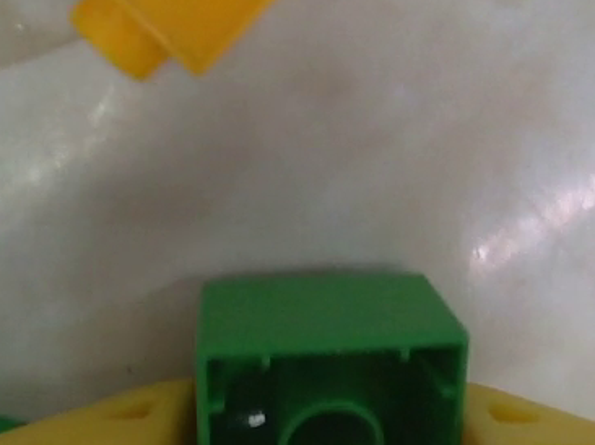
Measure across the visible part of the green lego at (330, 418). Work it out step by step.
True size ~ 3.1 cm
Opposite edges: (199, 418), (460, 418)
Size in the image = 460 - 199 = 261 px
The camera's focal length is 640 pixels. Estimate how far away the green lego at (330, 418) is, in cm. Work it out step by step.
Depth = focal length * true size / size in the image = 640 * 3.1 / 261 = 7.6 cm
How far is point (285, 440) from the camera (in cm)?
7.5
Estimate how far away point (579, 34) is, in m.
0.091
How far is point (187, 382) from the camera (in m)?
0.088
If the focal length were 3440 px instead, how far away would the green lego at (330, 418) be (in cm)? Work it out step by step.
Depth = focal length * true size / size in the image = 3440 * 3.1 / 261 = 40.9 cm
